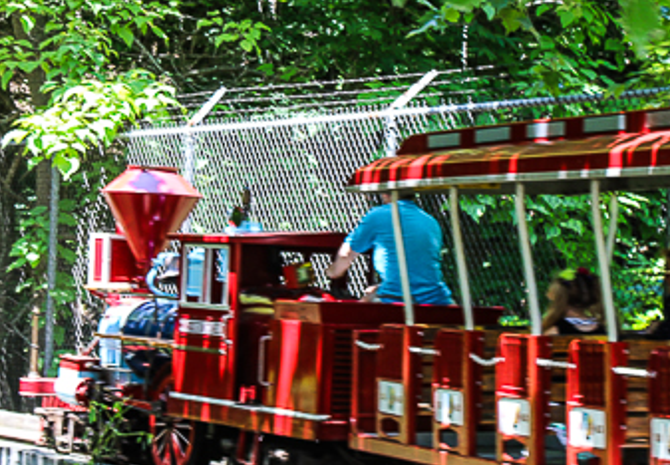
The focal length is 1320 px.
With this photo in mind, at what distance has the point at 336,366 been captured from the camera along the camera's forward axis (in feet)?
31.6

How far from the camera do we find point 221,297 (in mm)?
10464

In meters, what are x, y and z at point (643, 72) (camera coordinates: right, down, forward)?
(2.40, -1.25, 10.65)

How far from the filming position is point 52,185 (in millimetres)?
13981

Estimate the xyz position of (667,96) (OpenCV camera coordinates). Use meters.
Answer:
(2.50, -1.02, 10.31)

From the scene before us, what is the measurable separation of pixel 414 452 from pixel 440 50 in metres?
8.56

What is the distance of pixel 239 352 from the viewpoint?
33.9ft

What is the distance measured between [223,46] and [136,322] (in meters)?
7.17

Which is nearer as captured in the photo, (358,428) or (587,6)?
(358,428)

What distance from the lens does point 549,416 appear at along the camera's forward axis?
26.2ft

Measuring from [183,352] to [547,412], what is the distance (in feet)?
12.5

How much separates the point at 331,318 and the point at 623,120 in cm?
280

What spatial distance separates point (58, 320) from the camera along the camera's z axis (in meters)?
15.2

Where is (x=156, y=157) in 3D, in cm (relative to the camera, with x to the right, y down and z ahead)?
(-192, -80, 1407)

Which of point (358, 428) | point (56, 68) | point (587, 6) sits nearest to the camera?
point (358, 428)

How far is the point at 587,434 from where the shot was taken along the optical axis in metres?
7.49

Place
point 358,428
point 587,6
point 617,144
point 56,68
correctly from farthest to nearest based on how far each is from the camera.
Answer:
point 56,68, point 587,6, point 358,428, point 617,144

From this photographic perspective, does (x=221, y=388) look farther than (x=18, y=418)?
No

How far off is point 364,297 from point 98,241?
2.57m

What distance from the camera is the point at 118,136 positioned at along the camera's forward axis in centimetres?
1320

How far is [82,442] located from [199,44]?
26.7 ft

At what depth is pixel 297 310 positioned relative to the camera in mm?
9734

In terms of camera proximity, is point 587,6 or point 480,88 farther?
point 480,88
